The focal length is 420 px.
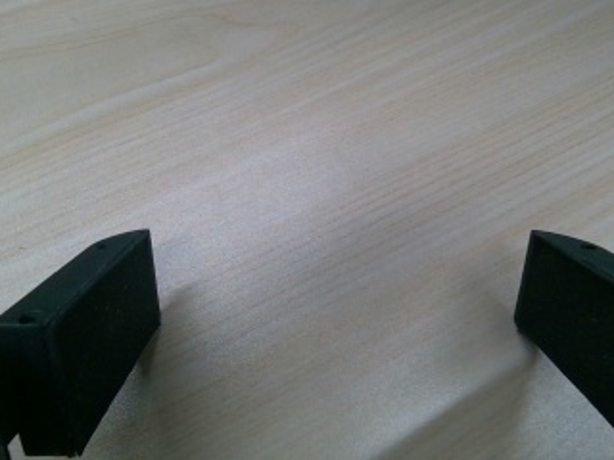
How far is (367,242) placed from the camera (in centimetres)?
14.2

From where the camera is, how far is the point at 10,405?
0.063m

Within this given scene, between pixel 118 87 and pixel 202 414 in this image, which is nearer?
pixel 202 414

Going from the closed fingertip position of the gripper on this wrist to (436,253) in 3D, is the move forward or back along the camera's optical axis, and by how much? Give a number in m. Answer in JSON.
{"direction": "forward", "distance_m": 0.027}

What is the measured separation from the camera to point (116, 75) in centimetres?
17.5

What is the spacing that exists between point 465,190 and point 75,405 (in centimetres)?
13.5

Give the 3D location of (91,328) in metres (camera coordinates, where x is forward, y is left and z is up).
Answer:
(0.073, 0.038, -0.018)

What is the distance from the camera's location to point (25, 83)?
17.3 centimetres

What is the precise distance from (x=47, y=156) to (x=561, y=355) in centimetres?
17.5

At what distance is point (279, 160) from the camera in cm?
15.7

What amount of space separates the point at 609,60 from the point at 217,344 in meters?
0.205

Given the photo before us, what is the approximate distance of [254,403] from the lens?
118mm

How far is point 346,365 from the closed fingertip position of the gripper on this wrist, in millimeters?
34

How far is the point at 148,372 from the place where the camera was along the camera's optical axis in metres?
0.120

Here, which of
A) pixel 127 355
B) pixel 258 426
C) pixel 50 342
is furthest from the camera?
pixel 258 426

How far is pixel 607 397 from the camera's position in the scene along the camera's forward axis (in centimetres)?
7.7

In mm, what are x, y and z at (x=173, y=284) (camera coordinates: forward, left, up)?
(133, 43, -18)

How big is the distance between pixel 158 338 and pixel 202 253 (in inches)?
1.18

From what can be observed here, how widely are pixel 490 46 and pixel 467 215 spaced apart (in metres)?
0.091

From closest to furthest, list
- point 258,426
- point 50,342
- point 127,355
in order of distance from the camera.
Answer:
point 50,342 < point 127,355 < point 258,426

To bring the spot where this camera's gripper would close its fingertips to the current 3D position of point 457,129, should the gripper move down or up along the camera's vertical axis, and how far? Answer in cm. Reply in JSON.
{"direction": "up", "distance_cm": 4.7}

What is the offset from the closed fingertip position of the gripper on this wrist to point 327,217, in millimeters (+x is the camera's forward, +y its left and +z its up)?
(32, 1, 12)

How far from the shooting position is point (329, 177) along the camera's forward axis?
0.504ft

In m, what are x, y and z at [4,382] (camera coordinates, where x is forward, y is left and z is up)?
(0.063, 0.046, -0.023)

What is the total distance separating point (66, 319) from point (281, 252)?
80 millimetres

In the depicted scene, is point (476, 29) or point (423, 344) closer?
point (423, 344)

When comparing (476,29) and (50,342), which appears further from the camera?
(476,29)
